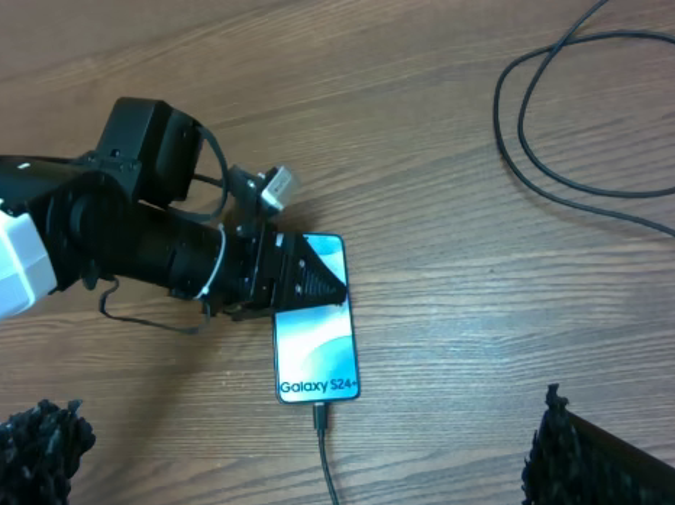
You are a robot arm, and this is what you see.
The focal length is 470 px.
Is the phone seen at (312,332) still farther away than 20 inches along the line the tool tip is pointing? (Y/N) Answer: N
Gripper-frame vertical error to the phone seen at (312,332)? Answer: down 6.9 inches
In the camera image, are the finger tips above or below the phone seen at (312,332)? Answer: below
